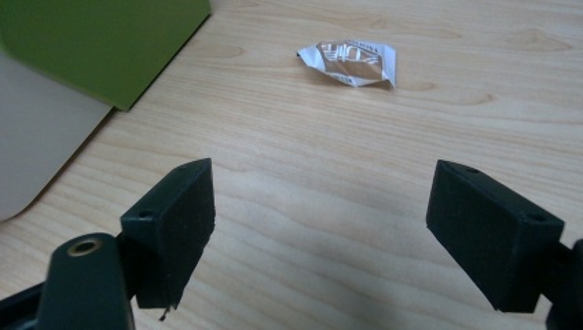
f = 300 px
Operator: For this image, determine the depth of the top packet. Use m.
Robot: 0.18 m
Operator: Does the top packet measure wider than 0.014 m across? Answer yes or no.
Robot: Yes
